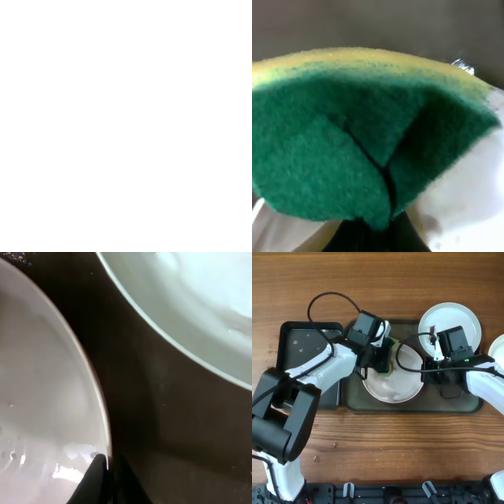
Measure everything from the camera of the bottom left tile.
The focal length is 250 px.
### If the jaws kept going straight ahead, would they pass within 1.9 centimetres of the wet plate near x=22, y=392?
No

